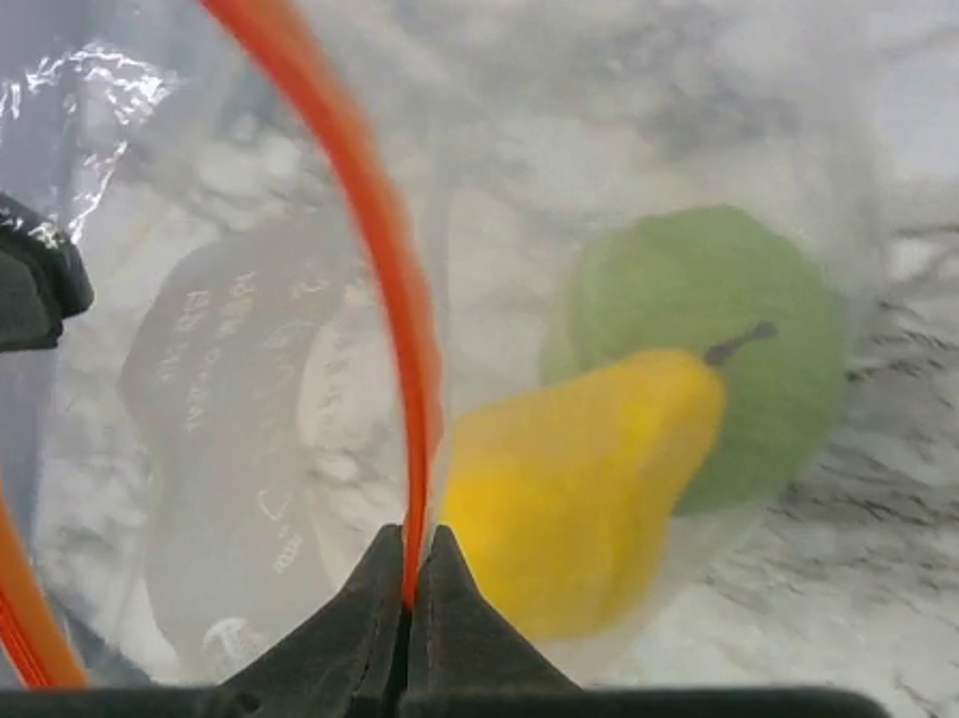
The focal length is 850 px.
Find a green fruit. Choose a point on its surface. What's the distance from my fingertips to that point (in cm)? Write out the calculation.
Where the fingertips would meet: at (419, 544), depth ≈ 14.9 cm
Green fruit: at (685, 279), depth ≈ 32.2 cm
Ahead = object depth - fingertip depth = 32.2 - 14.9 = 17.3 cm
Right of the fingertips ≈ 9.5 cm
Down from the fingertips ≈ -7.9 cm
Total distance = √(ahead² + right² + down²) = √(17.3² + 9.5² + (-7.9)²) = 21.3 cm
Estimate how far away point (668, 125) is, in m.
0.330
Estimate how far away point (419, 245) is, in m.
0.415
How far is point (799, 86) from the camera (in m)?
0.298
